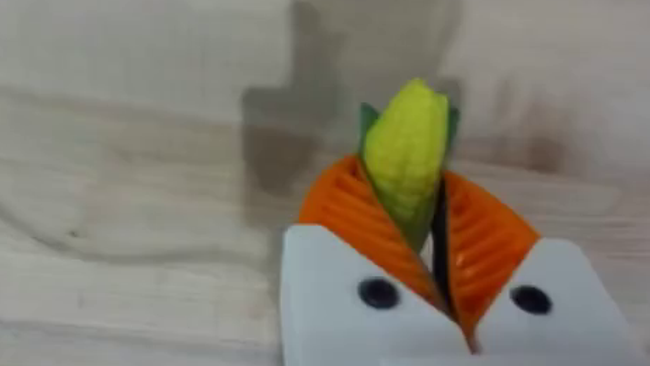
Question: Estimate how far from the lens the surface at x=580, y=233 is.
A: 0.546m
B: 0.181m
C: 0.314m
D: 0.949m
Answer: C

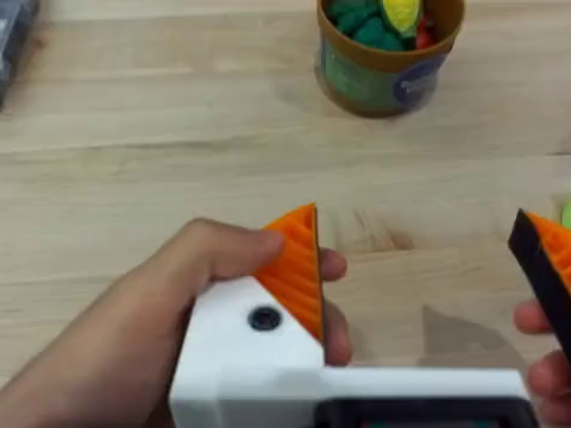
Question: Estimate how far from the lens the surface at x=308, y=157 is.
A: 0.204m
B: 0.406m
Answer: B

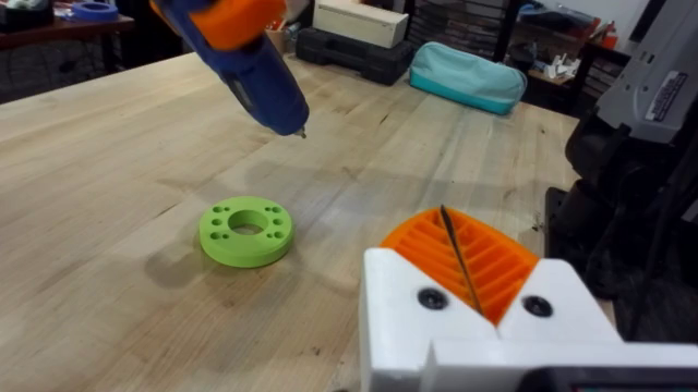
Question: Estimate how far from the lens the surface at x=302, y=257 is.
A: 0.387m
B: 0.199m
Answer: A

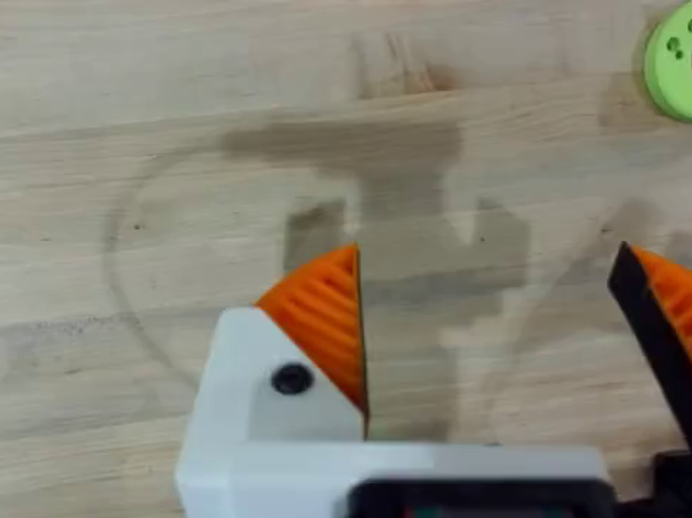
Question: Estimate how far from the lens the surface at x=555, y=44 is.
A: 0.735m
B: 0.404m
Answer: B

